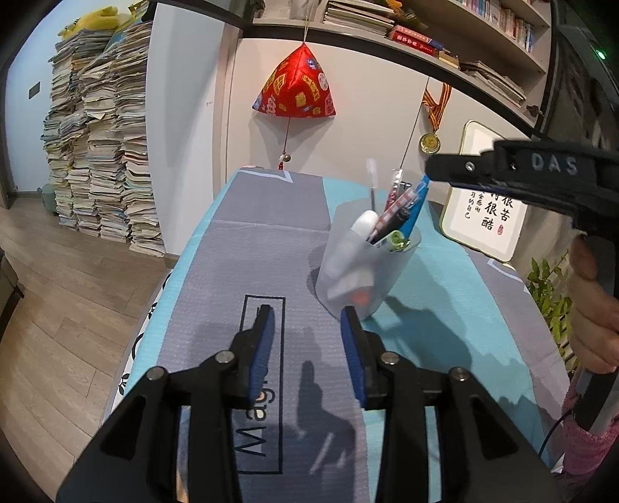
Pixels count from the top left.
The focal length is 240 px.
Pixel x=179, y=247 has a depth from the camera of 79.0 cm.
The cloudy plastic pen cup @ x=364, y=267 sits 17.5 cm from the camera.
The estimated depth of the mat @ x=263, y=248 from the camera is 27.6 cm.
The distance between the lens and pixel x=273, y=384 is 16.0 cm.
The camera depth at pixel x=317, y=97 is 44.3 cm.
The Euclidean distance from pixel x=475, y=322 to the cloudy plastic pen cup @ x=364, y=267 measures 20.0 cm.
The z-distance from the camera to pixel x=427, y=384 is 6.7 cm.
The distance from the camera to pixel x=475, y=322 is 24.2 cm.
